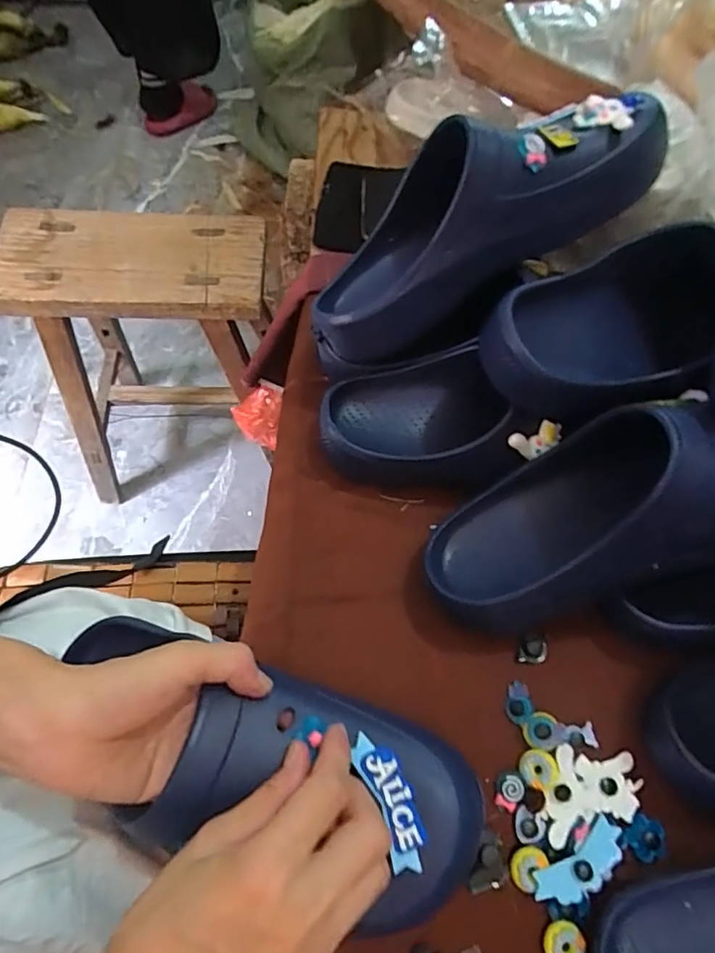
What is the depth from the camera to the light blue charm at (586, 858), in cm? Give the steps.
Edges: (536, 900), (621, 828)
Physical size across the line of sight ≈ 6.7 cm
Size in pixels = √((621 - 536)² + (900 - 828)²) = 111 px
Focal length ≈ 550 px
Depth = focal length · physical size / size in pixels = 550 · 6.7 / 111 = 33.2 cm
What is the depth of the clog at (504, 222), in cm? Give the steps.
Edges: (312, 331), (658, 100)
Physical size across the line of sight ≈ 29.7 cm
Size in pixels = √((658 - 312)² + (331 - 100)²) = 416 px
Depth = focal length · physical size / size in pixels = 550 · 29.7 / 416 = 39.3 cm
